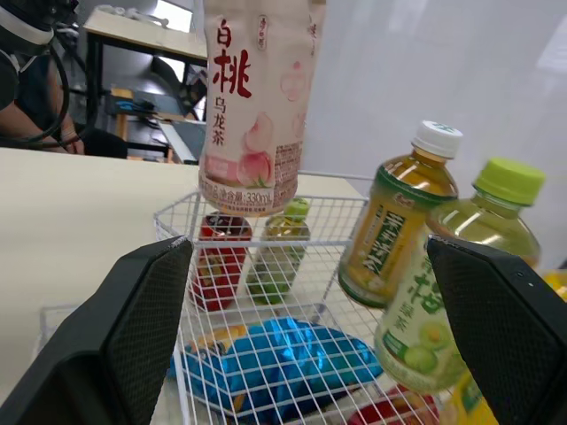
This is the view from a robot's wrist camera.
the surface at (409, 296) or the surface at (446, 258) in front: surface at (446, 258)
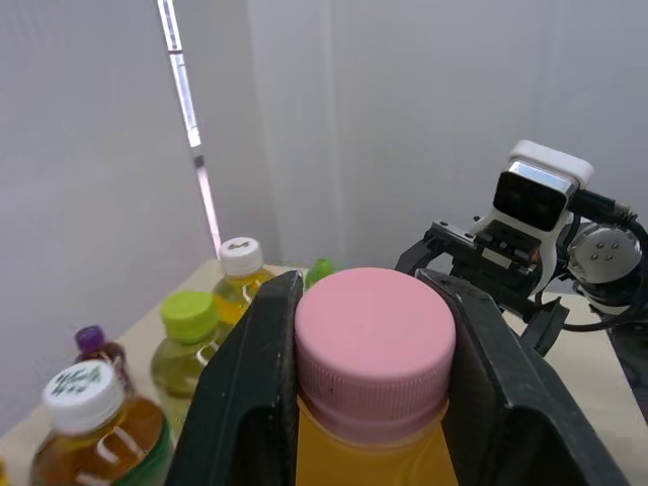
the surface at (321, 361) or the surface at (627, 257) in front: surface at (321, 361)
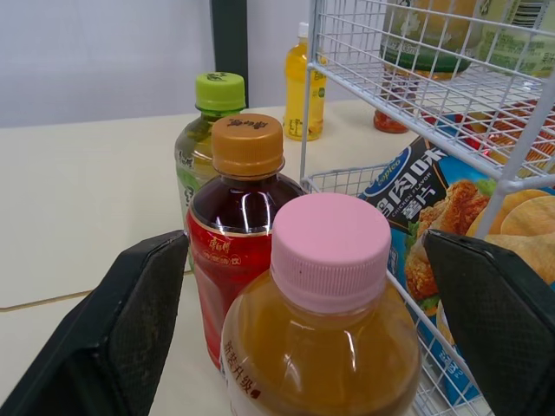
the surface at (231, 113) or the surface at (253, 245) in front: surface at (253, 245)
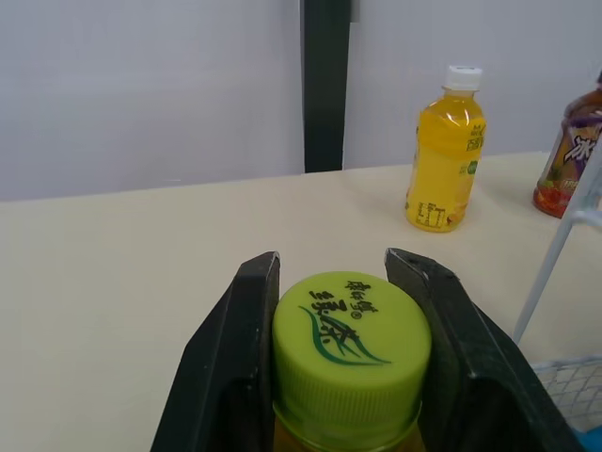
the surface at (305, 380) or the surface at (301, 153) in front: surface at (305, 380)
